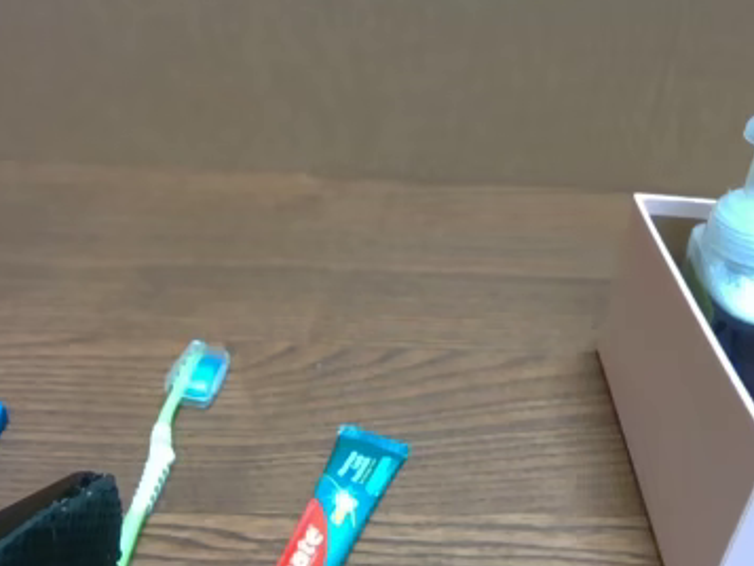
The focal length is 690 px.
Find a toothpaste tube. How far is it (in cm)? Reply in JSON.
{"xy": [368, 457], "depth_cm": 31.5}
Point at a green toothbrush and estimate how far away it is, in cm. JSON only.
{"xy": [199, 368], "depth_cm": 35.8}
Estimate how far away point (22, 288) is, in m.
0.425
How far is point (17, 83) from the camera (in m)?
0.560
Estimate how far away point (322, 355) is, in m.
0.392
